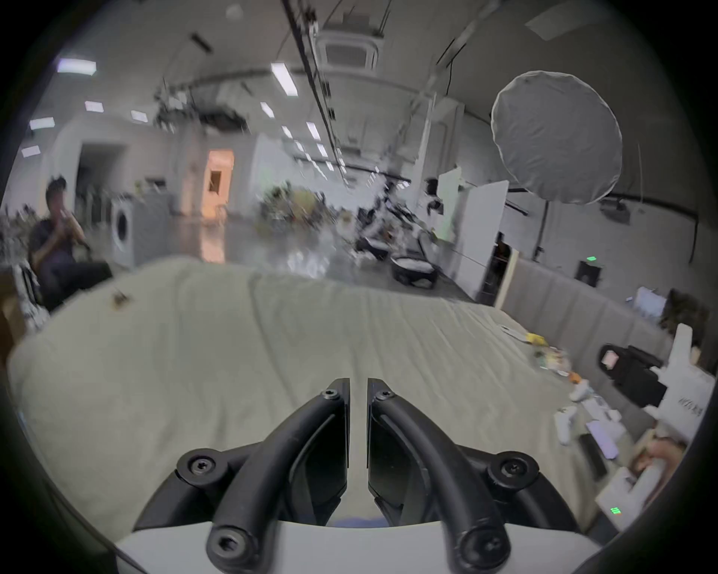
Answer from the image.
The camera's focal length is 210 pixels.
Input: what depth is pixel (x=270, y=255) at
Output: Around 3.27 m.
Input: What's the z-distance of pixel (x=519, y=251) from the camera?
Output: Around 1.06 m.
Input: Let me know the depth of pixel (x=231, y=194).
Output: Around 5.58 m.
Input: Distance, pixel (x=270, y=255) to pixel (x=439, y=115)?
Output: Around 4.70 m.
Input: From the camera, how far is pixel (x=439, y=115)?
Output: Around 3.54 m.
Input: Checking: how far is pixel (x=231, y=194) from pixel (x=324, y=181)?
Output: Around 3.12 m.
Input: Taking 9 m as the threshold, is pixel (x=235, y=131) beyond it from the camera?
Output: No.
